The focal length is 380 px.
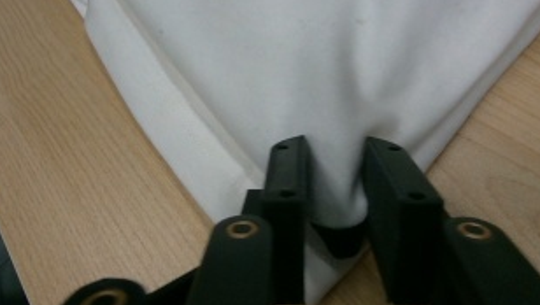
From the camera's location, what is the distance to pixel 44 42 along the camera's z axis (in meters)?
0.179

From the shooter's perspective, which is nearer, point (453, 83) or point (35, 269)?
point (453, 83)

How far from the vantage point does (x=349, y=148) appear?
9.7 centimetres

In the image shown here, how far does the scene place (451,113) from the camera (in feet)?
0.330

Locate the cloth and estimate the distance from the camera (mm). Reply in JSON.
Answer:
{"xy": [341, 30], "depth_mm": 116}

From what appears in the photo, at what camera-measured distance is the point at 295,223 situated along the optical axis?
0.238ft

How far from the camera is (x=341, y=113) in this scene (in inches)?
3.93

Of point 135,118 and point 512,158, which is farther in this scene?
point 135,118

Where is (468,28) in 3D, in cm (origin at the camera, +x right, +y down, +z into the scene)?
(6.2, -3.8, 11.2)

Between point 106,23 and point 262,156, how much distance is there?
108 millimetres

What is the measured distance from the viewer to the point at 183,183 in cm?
12.8

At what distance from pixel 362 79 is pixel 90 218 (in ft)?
0.322

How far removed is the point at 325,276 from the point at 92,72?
0.129 metres

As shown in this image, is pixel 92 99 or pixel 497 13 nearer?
pixel 497 13

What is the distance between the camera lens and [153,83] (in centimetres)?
14.8

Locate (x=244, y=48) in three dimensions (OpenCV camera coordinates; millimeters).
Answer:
(-8, -35, 126)

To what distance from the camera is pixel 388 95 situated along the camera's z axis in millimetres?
103

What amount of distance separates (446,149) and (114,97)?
0.404ft
